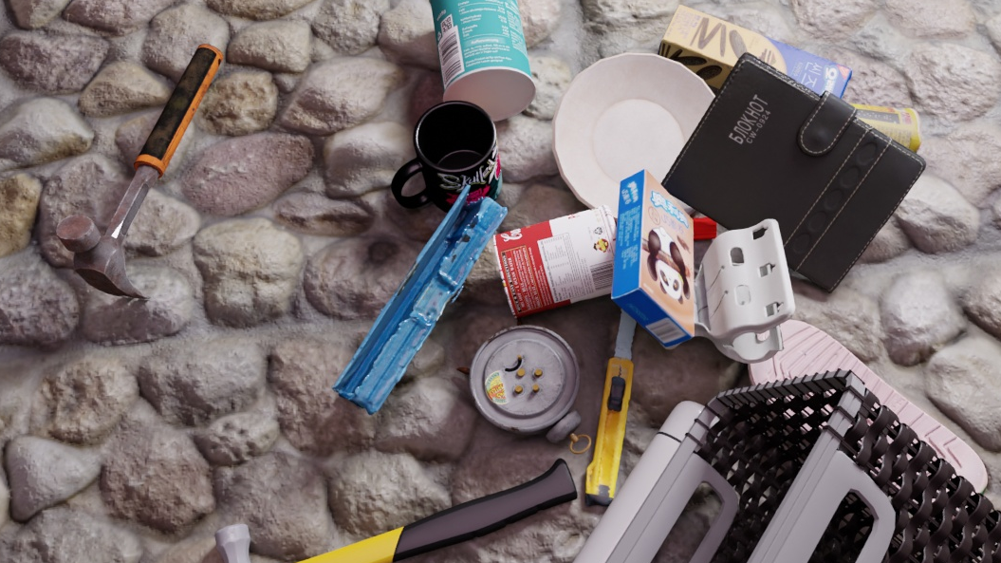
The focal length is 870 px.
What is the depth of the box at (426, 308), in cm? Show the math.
Endpoints: (489, 197), (354, 402)
Actual span ~ 23.6 cm
Apparent span = sqrt((489 - 354)**2 + (402 - 197)**2) = 245 px
Depth = focal length * actual span / apparent span = 870 * 23.6 / 245 = 83.8 cm
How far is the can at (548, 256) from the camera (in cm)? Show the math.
Endpoints: (500, 276), (614, 247)
Actual span ~ 11.6 cm
Apparent span = sqrt((614 - 500)**2 + (276 - 247)**2) = 118 px
Depth = focal length * actual span / apparent span = 870 * 11.6 / 118 = 85.5 cm
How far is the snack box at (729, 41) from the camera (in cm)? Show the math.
Endpoints: (667, 28), (843, 95)
Actual span ~ 20.9 cm
Apparent span = sqrt((843 - 667)**2 + (95 - 28)**2) = 188 px
Depth = focal length * actual span / apparent span = 870 * 20.9 / 188 = 96.7 cm
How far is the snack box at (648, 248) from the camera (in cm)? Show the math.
Endpoints: (653, 177), (653, 336)
Actual span ~ 14.9 cm
Apparent span = 336 - 177 = 159 px
Depth = focal length * actual span / apparent span = 870 * 14.9 / 159 = 81.5 cm
